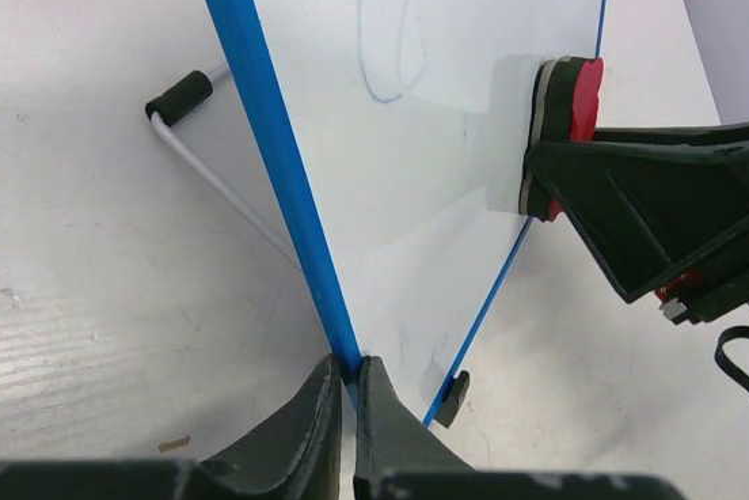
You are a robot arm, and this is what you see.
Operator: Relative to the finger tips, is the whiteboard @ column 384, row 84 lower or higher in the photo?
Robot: The whiteboard @ column 384, row 84 is higher in the photo.
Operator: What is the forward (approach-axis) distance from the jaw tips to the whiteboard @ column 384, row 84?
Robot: 1.6 inches ahead.
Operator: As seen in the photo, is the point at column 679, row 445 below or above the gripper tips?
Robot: In the photo, the point at column 679, row 445 is below the gripper tips.
